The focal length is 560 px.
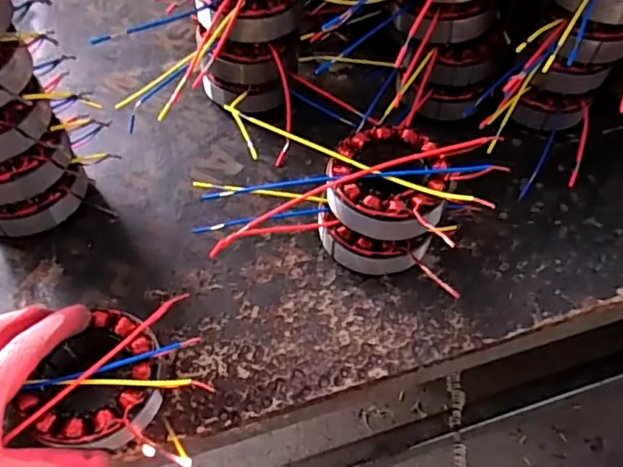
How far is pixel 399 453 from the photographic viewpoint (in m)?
0.744

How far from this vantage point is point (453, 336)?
0.399 m

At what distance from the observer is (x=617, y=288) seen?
1.386ft

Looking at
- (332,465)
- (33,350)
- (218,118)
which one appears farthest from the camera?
(332,465)

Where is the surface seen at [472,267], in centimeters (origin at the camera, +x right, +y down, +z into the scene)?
(12.6, 2.6, 43.4)

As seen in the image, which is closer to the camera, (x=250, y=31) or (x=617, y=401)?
(x=250, y=31)

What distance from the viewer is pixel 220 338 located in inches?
15.72

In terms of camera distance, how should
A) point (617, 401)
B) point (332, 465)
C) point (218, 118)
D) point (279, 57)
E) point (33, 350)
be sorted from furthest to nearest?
point (617, 401) > point (332, 465) > point (218, 118) > point (279, 57) > point (33, 350)

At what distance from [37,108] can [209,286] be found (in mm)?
168

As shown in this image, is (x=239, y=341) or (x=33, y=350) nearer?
(x=33, y=350)

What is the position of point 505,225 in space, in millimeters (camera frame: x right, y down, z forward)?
(159, -7, 456)

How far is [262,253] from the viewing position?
0.440 m

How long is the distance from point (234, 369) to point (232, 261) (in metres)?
0.087

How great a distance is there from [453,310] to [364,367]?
81 mm

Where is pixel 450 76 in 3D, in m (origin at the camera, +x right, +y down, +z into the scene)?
(0.118, -0.133, 0.473)

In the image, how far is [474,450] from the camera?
866mm

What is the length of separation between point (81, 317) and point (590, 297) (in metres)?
0.357

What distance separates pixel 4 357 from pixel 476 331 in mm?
302

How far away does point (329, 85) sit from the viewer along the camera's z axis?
1.817ft

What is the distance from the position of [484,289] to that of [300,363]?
150 millimetres

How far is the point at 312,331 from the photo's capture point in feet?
1.320

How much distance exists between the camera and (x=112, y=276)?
1.385 feet

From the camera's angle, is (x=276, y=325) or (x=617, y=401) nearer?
(x=276, y=325)
